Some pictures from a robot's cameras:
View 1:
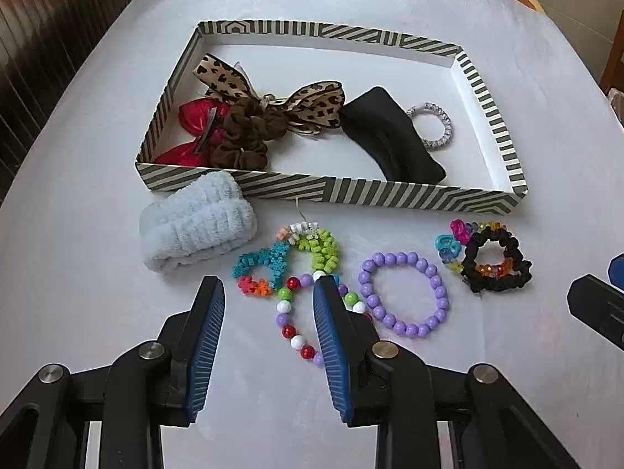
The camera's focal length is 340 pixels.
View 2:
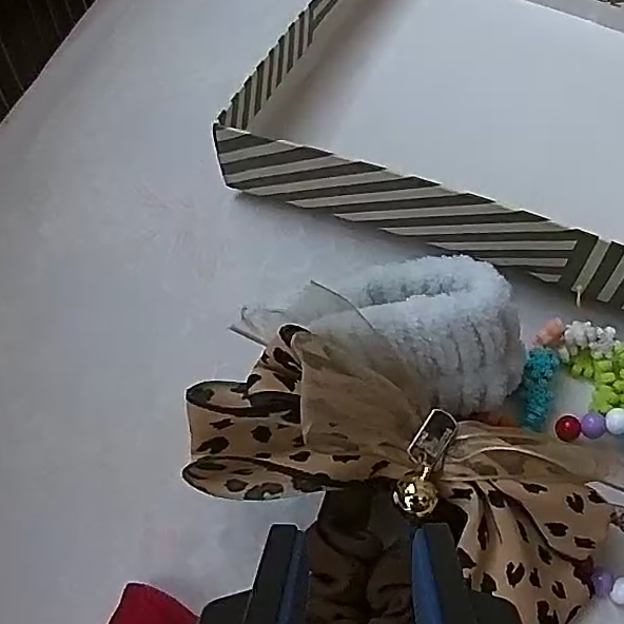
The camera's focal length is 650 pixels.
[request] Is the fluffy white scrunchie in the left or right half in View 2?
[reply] right
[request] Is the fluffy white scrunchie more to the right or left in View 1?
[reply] left
